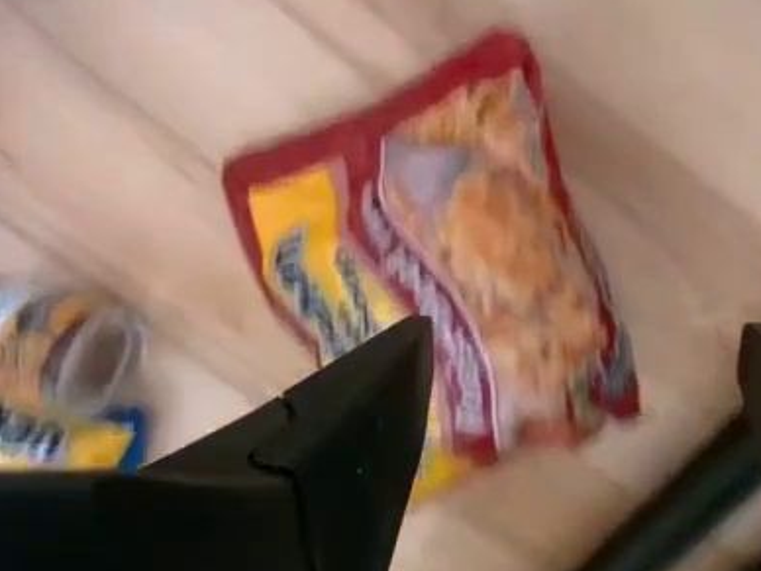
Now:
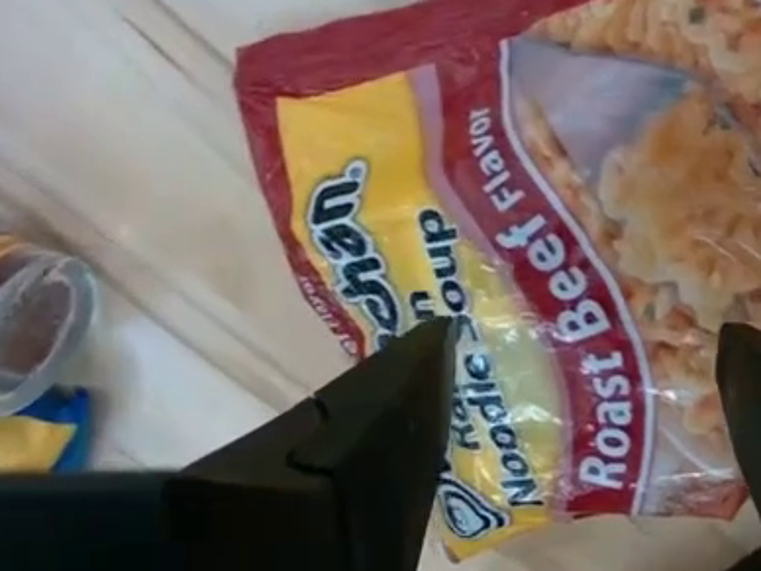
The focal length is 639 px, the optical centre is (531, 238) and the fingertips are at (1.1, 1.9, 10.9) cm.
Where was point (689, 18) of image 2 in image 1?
[475, 122]
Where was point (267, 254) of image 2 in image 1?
[251, 294]
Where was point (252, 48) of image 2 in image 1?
[231, 161]
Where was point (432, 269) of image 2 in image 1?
[346, 287]
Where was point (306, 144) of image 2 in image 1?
[268, 216]
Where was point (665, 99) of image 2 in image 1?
[466, 169]
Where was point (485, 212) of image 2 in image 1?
[373, 249]
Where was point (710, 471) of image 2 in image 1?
[534, 412]
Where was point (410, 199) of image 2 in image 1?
[330, 245]
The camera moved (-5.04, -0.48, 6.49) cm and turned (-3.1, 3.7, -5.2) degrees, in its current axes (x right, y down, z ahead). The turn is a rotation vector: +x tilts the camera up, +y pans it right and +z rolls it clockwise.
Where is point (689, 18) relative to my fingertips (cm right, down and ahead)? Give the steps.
Match in image 1: (475, 122)
Lens distortion: small
Without the rotation = (475, 122) rotated by (3.1, -3.7, 5.2) degrees = (445, 78)
Disparity in x = 445 - 689 = -244 px
Pixels from centre = 445 - 531 = -86 px
Depth = (focal length * move right - pixels from centre * move ahead) / disparity = (639 * (-5.04) - (-86) * 6.49) / (-244) = (-3220.56 - (-558.14)) / (-244) = -2662.42 / (-244) = 10.9 cm
Right of the camera = (x - centre x) * depth / focal length = (689 - 531) * 10.9 / 639 = 2.7 cm
Down from the camera = (y - centre y) * depth / focal length = (18 - 238) * 10.9 / 639 = -3.8 cm
Offset = (right, down, depth) - fingertips = (2.7, -3.8, 10.9) - (1.1, 1.9, 10.9) = (1.6, -5.7, 0.0) cm
Is that point where the fingertips would close? no
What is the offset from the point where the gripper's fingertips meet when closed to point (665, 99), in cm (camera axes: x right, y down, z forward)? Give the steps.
Match in image 1: (466, 169)
Lens distortion: small
Without the rotation = (466, 169) rotated by (3.1, -3.7, 5.2) degrees = (432, 125)
Disparity in x = 432 - 665 = -233 px
Pixels from centre = 432 - 531 = -99 px
Depth = (focal length * move right - pixels from centre * move ahead) / disparity = (639 * (-5.04) - (-99) * 6.49) / (-233) = (-3220.56 - (-642.51)) / (-233) = -2578.05 / (-233) = 11.1 cm
Right of the camera = (x - centre x) * depth / focal length = (665 - 531) * 11.1 / 639 = 2.3 cm
Down from the camera = (y - centre y) * depth / focal length = (99 - 238) * 11.1 / 639 = -2.4 cm
Offset = (right, down, depth) - fingertips = (2.3, -2.4, 11.1) - (1.1, 1.9, 10.9) = (1.2, -4.3, 0.2) cm
Is that point where the fingertips would close? no
